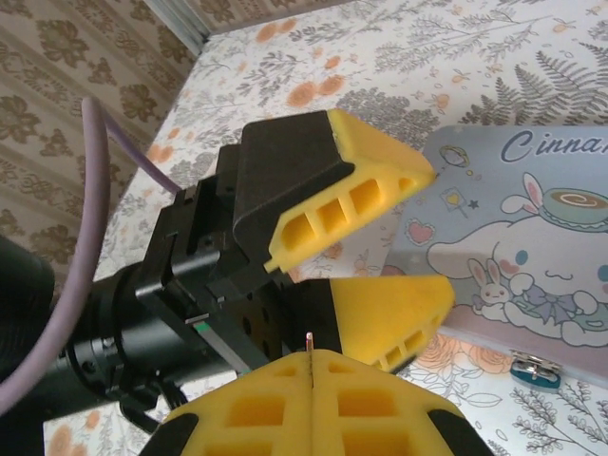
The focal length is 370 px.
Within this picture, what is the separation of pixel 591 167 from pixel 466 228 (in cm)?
6.8

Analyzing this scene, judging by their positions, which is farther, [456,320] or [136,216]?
[136,216]

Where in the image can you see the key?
(310,343)

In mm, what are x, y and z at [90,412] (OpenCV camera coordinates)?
(-244, 209, 415)

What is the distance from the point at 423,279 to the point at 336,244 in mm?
170

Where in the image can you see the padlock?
[534, 372]

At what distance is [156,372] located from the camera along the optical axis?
144mm

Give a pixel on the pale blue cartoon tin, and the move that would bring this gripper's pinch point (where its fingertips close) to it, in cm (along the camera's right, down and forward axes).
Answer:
[532,190], offset (12.3, -5.6, 10.9)

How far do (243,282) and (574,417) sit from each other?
223 mm

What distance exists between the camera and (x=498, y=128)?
8.96 inches

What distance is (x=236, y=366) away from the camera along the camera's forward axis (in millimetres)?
135

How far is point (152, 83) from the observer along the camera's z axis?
680mm

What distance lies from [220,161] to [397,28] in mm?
381

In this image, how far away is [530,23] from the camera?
1.109ft

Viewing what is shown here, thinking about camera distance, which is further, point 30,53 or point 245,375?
point 30,53

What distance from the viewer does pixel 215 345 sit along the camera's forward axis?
12.5 centimetres

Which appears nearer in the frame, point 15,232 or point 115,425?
point 115,425

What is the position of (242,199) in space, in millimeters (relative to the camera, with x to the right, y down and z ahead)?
(-18, -8, 104)

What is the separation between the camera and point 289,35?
533mm

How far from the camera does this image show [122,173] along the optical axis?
2.164 ft
